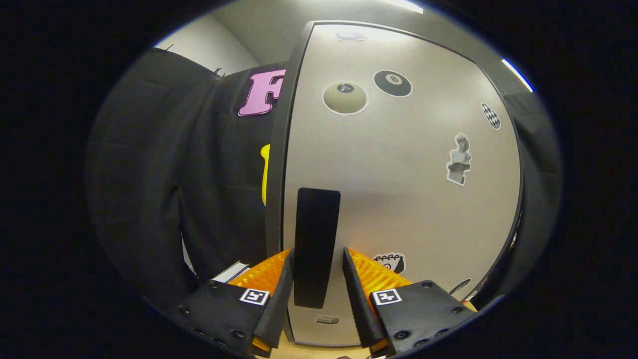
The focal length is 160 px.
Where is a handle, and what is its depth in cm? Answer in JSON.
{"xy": [316, 247], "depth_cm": 14.4}
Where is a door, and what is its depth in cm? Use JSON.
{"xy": [399, 200], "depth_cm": 13.9}
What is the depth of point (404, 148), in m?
0.135
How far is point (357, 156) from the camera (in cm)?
14.0
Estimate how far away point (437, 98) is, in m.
0.127
